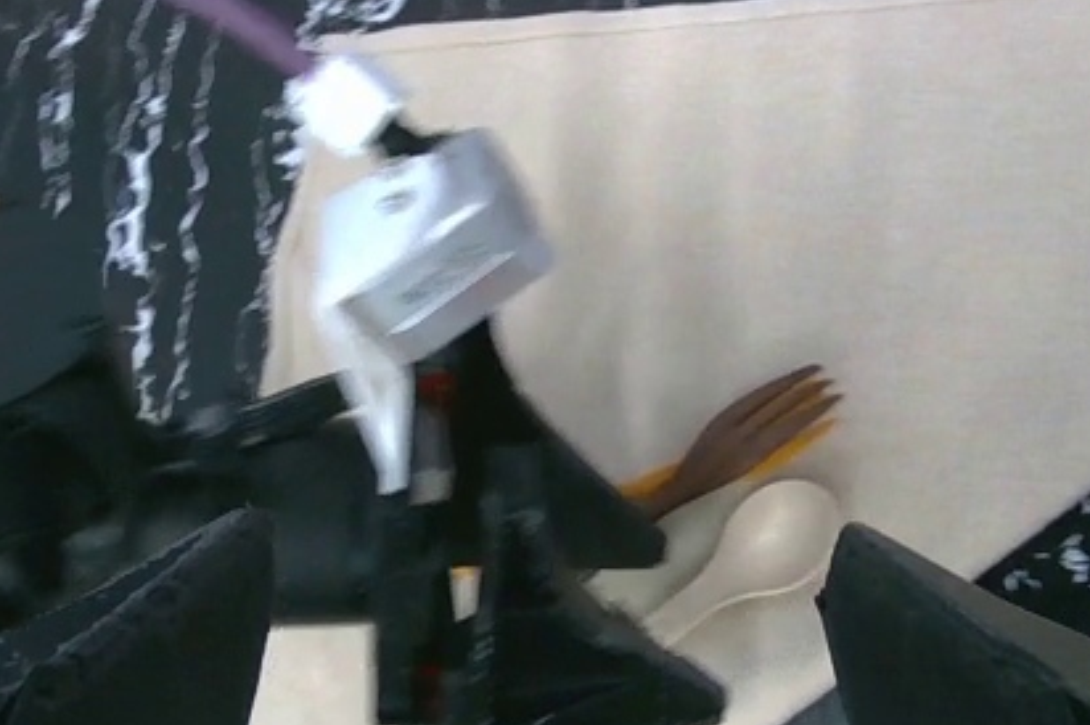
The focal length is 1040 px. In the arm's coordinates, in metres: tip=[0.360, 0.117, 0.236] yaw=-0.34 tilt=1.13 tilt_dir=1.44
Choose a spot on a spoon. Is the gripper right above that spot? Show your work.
Spoon: at (781, 533)
Going straight down, the gripper lands at: (810, 599)
Gap right in the picture ≈ -0.006 m
Gap up in the picture ≈ 0.021 m
Picture right, in the arm's axes = (cos(yaw), sin(yaw)) = (cos(-0.34), sin(-0.34)) = (0.943, -0.333)
Picture up, in the arm's axes = (-sin(yaw), cos(yaw)) = (0.333, 0.943)
Move = gap right * picture right + gap up * picture up = -0.006 * (0.943, -0.333) + 0.021 * (0.333, 0.943) = (0.001, 0.022) m
Target = tip + move = (0.360, 0.117) + (0.001, 0.022) = (0.361, 0.139) m
Distance to move = sqrt(0.001^2 + 0.022^2) = 0.022 m
Lined up (within 0.02 m)? 0.022 >= 0.02, so no
